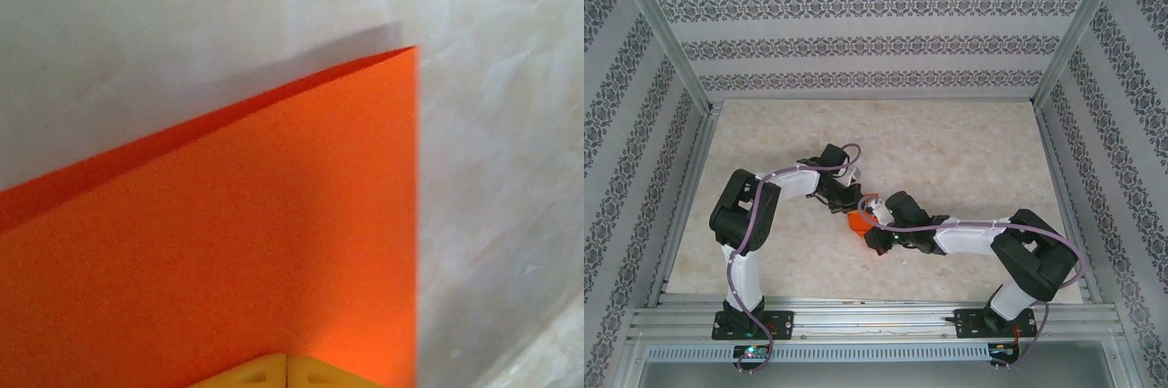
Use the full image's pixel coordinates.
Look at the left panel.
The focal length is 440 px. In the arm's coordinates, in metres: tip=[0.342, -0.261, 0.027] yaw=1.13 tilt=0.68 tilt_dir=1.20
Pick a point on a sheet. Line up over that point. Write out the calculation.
Sheet: pixel (213, 247)
Going straight down, the gripper lands at: (259, 351)
Gap right in the image: about -0.013 m
Gap up in the image: about 0.035 m
Image right, in the arm's axes = (cos(yaw), sin(yaw)) = (cos(1.13), sin(1.13)) = (0.427, 0.904)
Image up, in the arm's axes = (-sin(yaw), cos(yaw)) = (-0.904, 0.427)
Move = gap right * image right + gap up * image up = -0.013 * (0.427, 0.904) + 0.035 * (-0.904, 0.427) = (-0.037, 0.003) m
Target = tip + move = (0.342, -0.261) + (-0.037, 0.003) = (0.305, -0.258) m
Length of the move = sqrt((-0.037)^2 + 0.003^2) = 0.037 m
Lined up before moving (within 0.02 m)? 0.037 >= 0.02, so no
